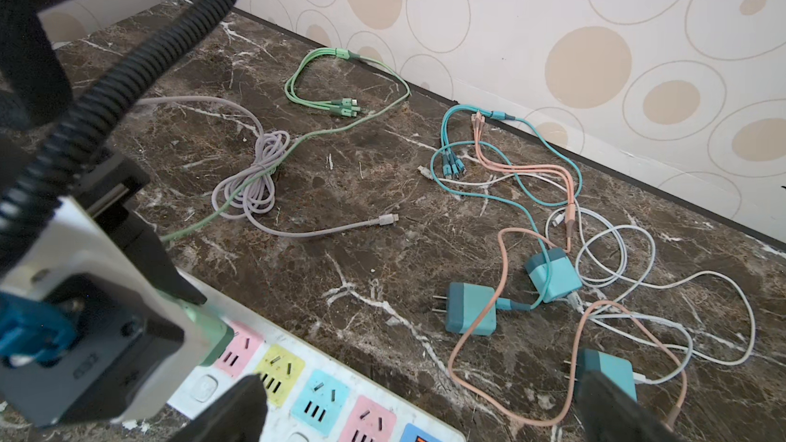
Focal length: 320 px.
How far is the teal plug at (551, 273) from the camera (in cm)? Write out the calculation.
Actual size: about 4.5 cm
Opposite edges: (534, 283), (571, 264)
Size in pixels = sqrt((571 - 534)^2 + (283 - 264)^2) = 42 px
Distance = focal length * actual size / size in pixels = 320 * 4.5 / 42 = 34.3 cm
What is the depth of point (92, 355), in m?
0.09
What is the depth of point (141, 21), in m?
0.55
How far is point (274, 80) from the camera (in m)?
0.50
